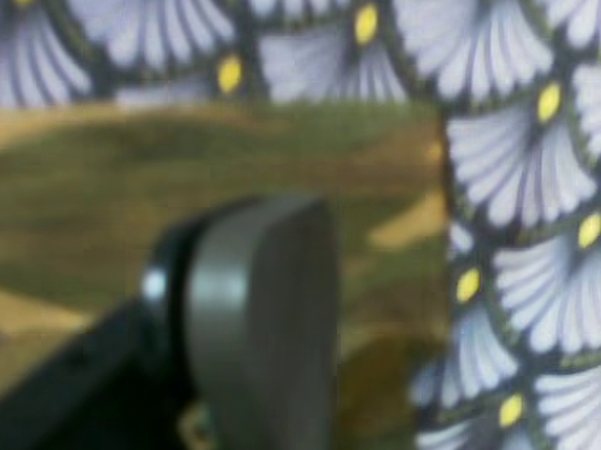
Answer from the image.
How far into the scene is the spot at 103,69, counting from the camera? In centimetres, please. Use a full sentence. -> The camera sees the spot at 103,69 at a depth of 15.2 centimetres.
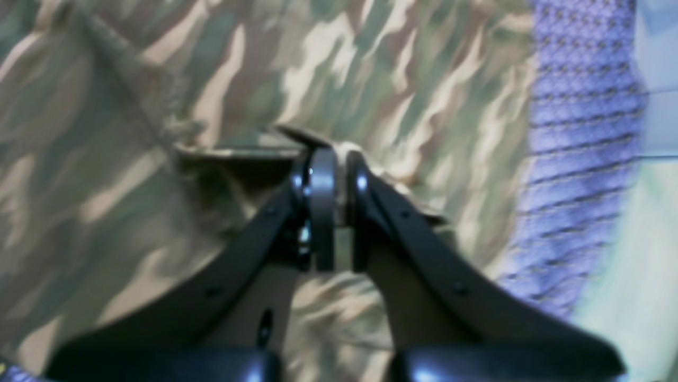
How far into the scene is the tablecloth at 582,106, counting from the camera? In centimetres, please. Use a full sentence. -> The camera sees the tablecloth at 582,106 at a depth of 30.9 centimetres.
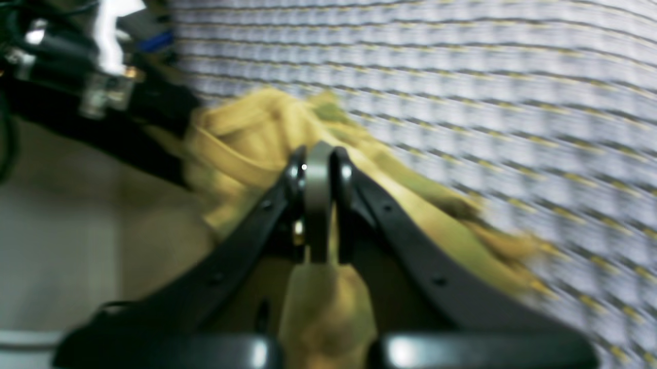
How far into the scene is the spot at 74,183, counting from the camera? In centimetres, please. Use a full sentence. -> The camera sees the spot at 74,183 at a depth of 124.5 centimetres.
